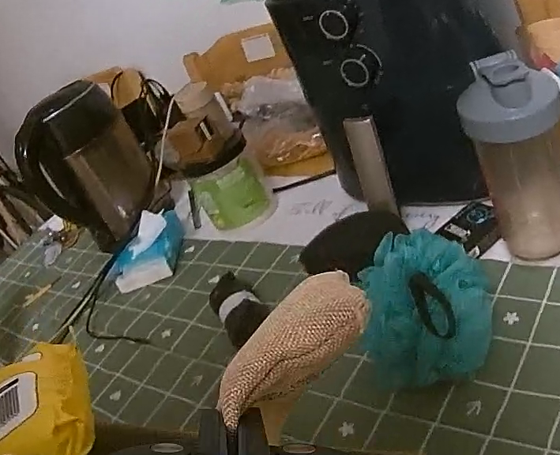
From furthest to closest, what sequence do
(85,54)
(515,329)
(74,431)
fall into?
(85,54)
(515,329)
(74,431)

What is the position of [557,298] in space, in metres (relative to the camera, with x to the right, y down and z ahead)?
(0.242, 0.057, 0.473)

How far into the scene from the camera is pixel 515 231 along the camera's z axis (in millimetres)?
497

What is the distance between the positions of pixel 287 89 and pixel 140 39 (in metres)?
0.565

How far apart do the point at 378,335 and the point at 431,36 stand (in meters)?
0.281

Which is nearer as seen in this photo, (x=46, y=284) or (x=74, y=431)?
(x=74, y=431)

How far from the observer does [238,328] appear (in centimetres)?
57.7

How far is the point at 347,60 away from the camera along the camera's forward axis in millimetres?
559

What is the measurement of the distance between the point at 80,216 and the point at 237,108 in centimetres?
29.5

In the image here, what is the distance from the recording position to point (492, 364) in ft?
1.475

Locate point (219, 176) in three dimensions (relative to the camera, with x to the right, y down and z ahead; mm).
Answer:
(-76, -64, 740)

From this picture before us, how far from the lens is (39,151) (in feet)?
2.608

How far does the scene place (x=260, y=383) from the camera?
130 millimetres

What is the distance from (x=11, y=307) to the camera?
2.989 feet

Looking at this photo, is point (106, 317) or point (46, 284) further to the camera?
point (46, 284)

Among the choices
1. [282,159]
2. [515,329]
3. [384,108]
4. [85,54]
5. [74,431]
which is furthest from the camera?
[85,54]

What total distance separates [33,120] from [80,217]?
0.548ft

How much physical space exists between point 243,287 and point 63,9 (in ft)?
3.687

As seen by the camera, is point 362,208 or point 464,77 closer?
point 464,77

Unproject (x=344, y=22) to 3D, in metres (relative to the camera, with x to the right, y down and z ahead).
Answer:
(0.062, -0.191, 0.529)

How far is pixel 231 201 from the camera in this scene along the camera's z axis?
0.761 m

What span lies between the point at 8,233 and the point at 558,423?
2.215 m

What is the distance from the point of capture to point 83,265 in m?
0.924
